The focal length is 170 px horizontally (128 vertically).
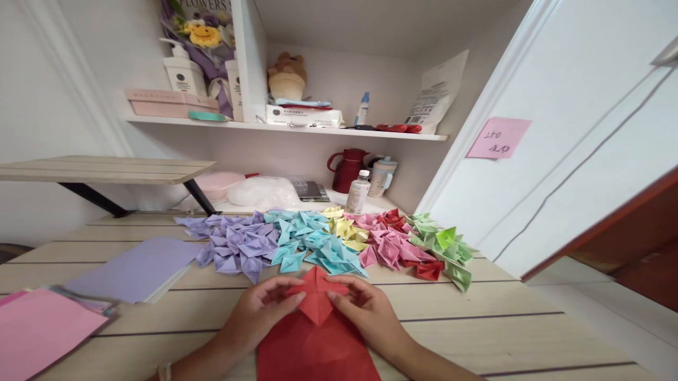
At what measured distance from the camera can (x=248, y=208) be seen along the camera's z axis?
0.565m

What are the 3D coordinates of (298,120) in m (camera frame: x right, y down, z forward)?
(-0.142, -0.325, 0.568)

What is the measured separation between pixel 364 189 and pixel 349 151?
296mm

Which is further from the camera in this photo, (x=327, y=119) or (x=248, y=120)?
(x=327, y=119)

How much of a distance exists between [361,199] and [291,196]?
0.249 m

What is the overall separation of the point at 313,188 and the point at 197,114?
54.5cm

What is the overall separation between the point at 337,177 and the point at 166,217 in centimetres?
65.8

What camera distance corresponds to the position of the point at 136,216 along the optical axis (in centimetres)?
43.1

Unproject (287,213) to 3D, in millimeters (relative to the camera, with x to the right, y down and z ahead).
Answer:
(-139, 81, 442)

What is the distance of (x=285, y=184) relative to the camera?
25.69 inches

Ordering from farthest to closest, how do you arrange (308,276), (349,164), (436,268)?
(349,164), (436,268), (308,276)

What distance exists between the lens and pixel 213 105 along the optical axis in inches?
16.76

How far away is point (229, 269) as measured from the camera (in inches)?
11.66

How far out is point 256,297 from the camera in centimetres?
22.3

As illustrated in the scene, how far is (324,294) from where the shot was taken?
255 mm

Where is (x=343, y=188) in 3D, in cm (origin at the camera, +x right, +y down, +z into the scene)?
(1.8, -1.4, 79.3)

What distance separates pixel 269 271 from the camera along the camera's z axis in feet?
1.035

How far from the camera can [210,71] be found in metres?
0.468

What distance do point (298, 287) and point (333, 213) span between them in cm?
27.9

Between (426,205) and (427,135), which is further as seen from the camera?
(426,205)

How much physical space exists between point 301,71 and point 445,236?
0.776 meters

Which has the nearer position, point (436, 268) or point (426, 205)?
point (436, 268)

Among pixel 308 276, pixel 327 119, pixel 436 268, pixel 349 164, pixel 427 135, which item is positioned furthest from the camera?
pixel 349 164
